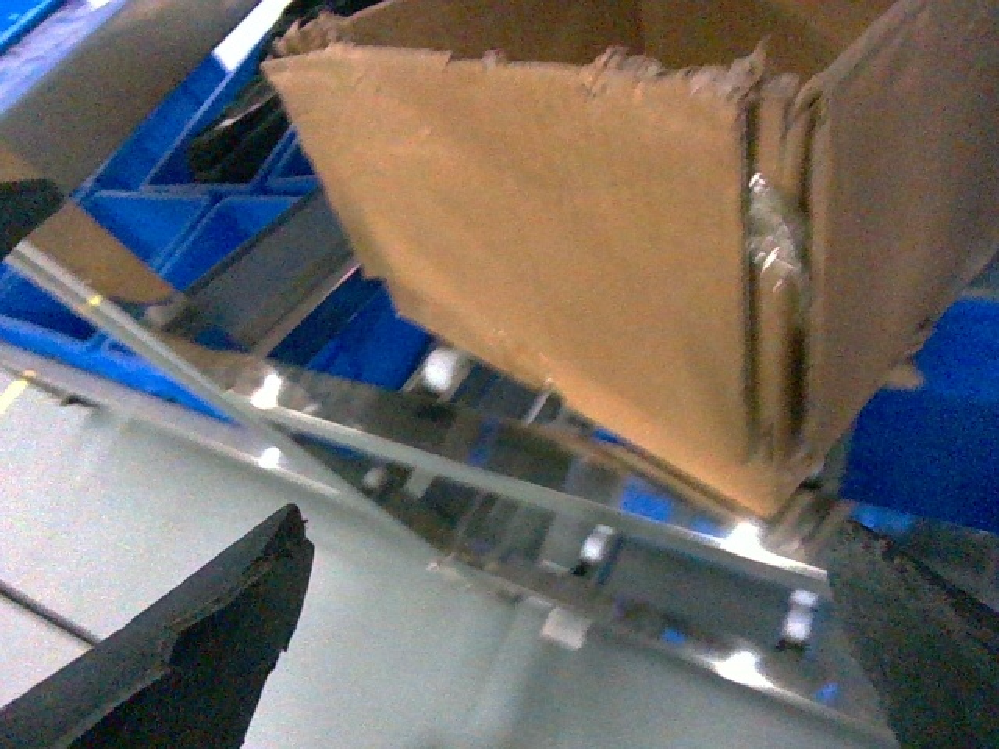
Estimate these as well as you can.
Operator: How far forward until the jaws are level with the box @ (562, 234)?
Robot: 5.9 in
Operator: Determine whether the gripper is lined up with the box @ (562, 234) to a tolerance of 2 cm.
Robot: Yep
